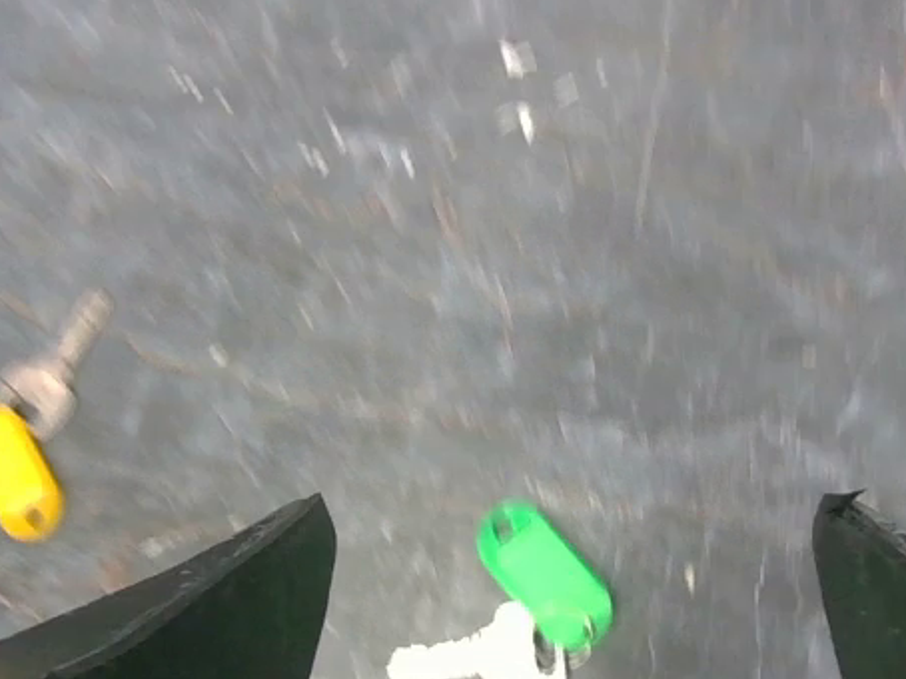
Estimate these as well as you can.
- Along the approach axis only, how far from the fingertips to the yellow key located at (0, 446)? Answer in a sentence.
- Along the tool axis, the yellow key located at (0, 446) sits beyond the tool tip by 9 centimeters.
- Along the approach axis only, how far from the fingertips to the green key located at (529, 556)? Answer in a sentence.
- Along the tool axis, the green key located at (529, 556) sits beyond the tool tip by 5 centimeters.
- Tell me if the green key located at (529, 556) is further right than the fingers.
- nope
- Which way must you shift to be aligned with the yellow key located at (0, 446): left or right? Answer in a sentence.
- To grasp the yellow key located at (0, 446), the jaws have to slide left.
